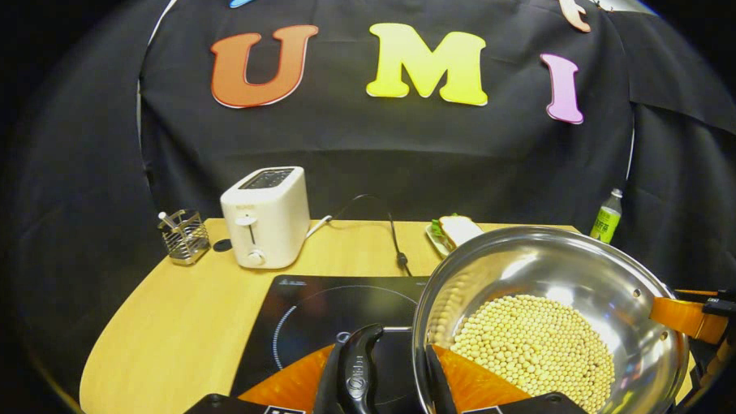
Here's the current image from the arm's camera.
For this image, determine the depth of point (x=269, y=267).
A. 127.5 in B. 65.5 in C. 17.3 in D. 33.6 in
C
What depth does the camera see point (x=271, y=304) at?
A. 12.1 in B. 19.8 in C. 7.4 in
A
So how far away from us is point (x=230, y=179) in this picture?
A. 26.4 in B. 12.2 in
A
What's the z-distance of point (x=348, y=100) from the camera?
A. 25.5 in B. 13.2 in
A
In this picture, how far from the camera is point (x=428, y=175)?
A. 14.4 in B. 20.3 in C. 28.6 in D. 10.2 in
C
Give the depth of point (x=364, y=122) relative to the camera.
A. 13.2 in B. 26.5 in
B
